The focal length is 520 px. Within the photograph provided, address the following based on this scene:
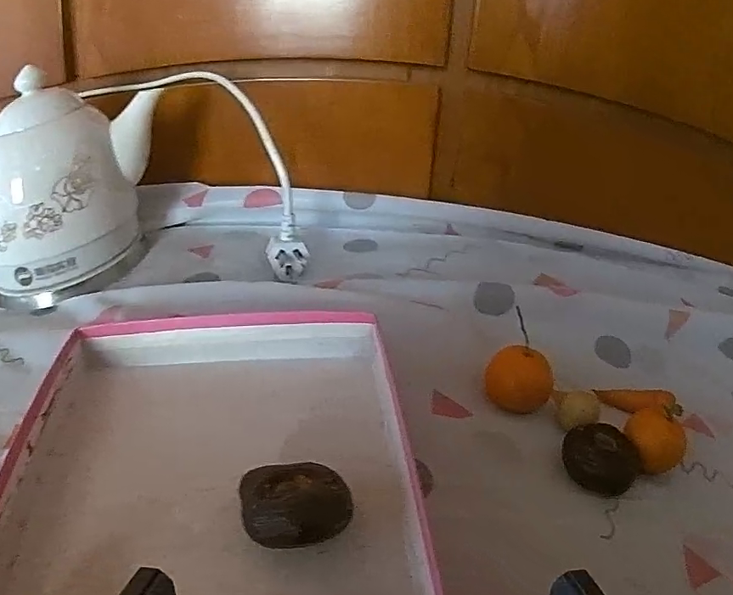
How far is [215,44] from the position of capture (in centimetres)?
44.3

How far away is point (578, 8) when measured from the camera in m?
0.406

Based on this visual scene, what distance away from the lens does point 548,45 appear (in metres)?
0.429

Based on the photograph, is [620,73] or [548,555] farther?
[620,73]

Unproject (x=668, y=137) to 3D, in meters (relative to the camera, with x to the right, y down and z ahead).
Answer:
(0.303, -0.184, 0.458)

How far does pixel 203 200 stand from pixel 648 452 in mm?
421

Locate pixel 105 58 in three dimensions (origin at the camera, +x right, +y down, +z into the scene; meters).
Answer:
(-0.254, -0.259, 0.444)

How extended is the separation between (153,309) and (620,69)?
461 millimetres

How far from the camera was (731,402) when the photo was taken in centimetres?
32.3

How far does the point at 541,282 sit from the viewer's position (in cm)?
43.1

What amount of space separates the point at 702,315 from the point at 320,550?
36.9cm

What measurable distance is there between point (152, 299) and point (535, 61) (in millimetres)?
389

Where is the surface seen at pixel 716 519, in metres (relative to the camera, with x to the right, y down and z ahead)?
(0.200, 0.112, 0.226)

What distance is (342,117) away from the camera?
0.480 meters

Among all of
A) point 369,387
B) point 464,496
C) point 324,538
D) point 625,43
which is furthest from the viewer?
point 625,43

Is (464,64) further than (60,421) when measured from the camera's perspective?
Yes

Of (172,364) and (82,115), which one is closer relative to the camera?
(172,364)

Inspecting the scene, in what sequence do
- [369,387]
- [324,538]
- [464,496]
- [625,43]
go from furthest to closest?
[625,43] > [369,387] > [464,496] > [324,538]

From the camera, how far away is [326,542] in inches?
7.81

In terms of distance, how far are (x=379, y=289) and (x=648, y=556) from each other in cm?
24.7

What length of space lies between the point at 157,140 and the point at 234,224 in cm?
12.8

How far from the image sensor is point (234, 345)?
30.1 cm

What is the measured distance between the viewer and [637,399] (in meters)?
0.298
